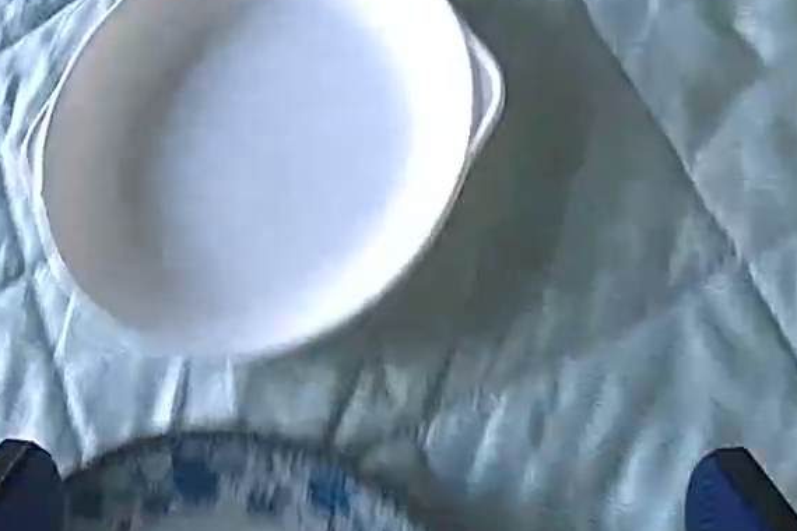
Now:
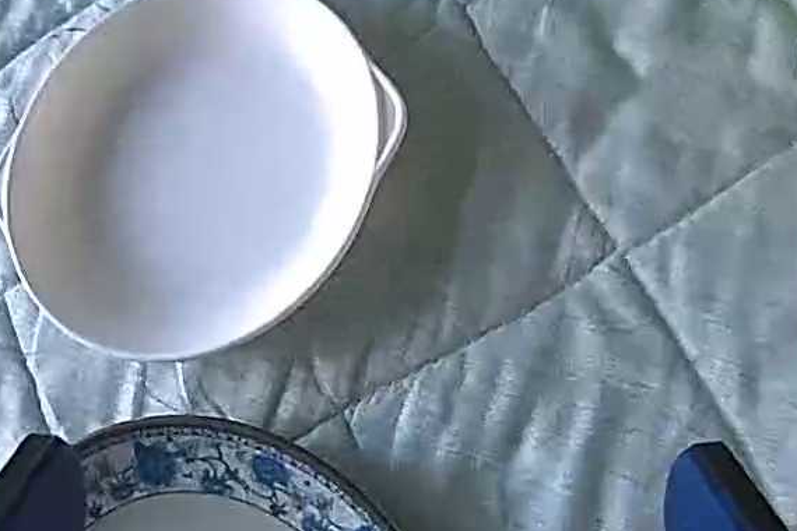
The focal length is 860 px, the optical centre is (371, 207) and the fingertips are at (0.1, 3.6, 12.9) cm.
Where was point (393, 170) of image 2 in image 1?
[487, 153]
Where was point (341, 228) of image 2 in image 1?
[426, 216]
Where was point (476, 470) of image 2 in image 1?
[566, 501]
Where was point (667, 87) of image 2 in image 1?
[794, 76]
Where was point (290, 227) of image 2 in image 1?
[364, 212]
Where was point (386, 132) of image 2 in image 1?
[481, 109]
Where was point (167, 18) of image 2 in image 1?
out of view
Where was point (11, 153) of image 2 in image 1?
[49, 115]
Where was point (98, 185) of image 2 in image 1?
[145, 155]
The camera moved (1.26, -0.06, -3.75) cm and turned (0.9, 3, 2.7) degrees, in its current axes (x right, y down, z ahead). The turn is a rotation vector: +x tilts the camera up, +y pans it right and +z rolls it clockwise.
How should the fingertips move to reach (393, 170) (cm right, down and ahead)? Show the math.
Same point in image 1: (487, 153)
Lens distortion: small
Without the rotation = (487, 153) rotated by (-0.9, -3, -2.7) degrees = (439, 163)
Parallax in x = 439 - 393 = 46 px
Pixels from centre = 439 - 371 = 68 px
Depth = (focal length * move right - pixels from centre * move ahead) / parallax = (860 * 1.26 - 68 * (-3.75)) / 46 = (1083.6 - (-255)) / 46 = 1338.6 / 46 = 29.1 cm
Right of the camera = (x - centre x) * depth / focal length = (393 - 371) * 29.1 / 860 = 0.7 cm
Down from the camera = (y - centre y) * depth / focal length = (170 - 207) * 29.1 / 860 = -1.3 cm
From the fingertips = (right, down, depth) - fingertips = (0.7, -1.3, 29.1) - (0.1, 3.6, 12.9) = (0.6, -4.9, 16.2) cm
Would closing now pinch that exact spot? no
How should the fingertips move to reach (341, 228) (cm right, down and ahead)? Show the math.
Same point in image 1: (426, 216)
Lens distortion: small
Without the rotation = (426, 216) rotated by (-0.9, -3, -2.7) degrees = (382, 228)
Parallax in x = 382 - 341 = 41 px
Pixels from centre = 382 - 371 = 11 px
Depth = (focal length * move right - pixels from centre * move ahead) / parallax = (860 * 1.26 - 11 * (-3.75)) / 41 = (1083.6 - (-41.25)) / 41 = 1124.85 / 41 = 27.4 cm
Right of the camera = (x - centre x) * depth / focal length = (341 - 371) * 27.4 / 860 = -1.0 cm
Down from the camera = (y - centre y) * depth / focal length = (228 - 207) * 27.4 / 860 = 0.7 cm
From the fingertips = (right, down, depth) - fingertips = (-1.0, 0.7, 27.4) - (0.1, 3.6, 12.9) = (-1.1, -2.9, 14.5) cm
Would closing now pinch that exact spot? no
